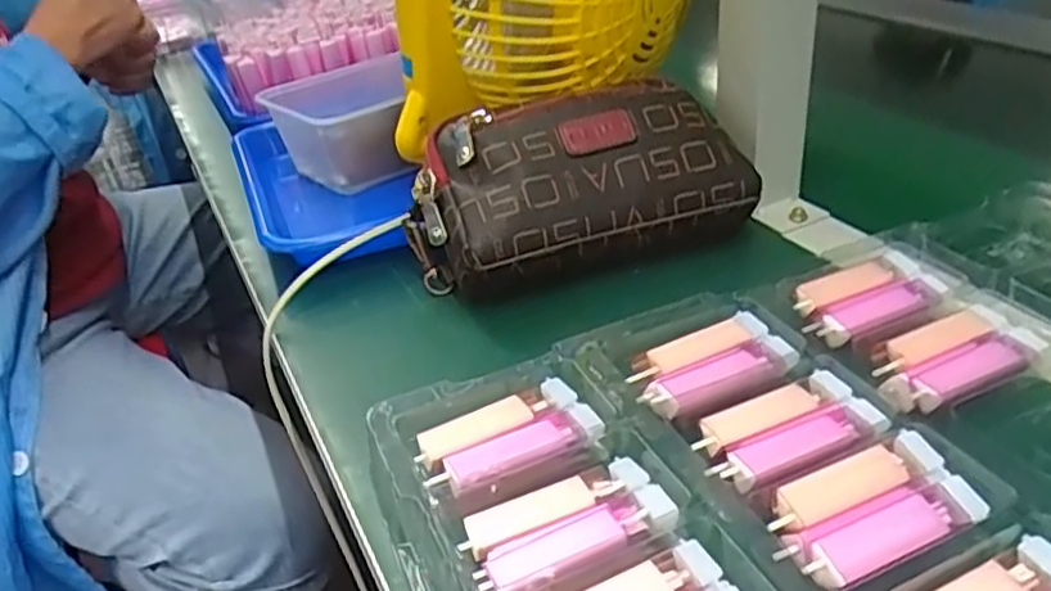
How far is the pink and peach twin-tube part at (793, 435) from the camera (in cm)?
32.6
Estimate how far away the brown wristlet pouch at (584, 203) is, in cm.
46.1
